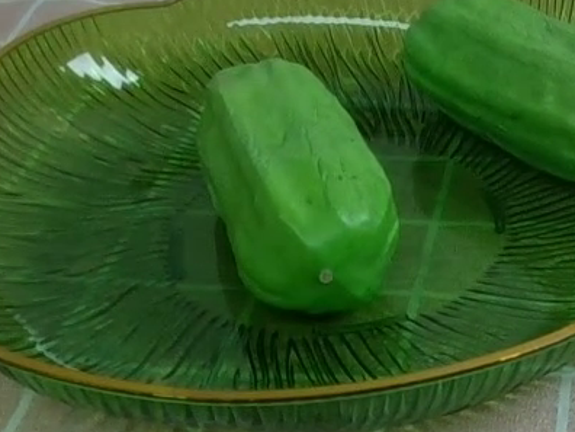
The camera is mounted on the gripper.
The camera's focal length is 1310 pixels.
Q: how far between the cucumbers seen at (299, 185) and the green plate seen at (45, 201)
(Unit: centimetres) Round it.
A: 10
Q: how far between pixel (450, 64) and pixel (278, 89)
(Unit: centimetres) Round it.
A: 7
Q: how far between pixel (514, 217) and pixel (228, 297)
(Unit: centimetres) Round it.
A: 9
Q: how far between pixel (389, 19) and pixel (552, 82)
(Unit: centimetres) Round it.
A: 9
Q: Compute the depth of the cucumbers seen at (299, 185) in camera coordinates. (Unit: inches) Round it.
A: 15
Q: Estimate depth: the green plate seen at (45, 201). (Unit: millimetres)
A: 433
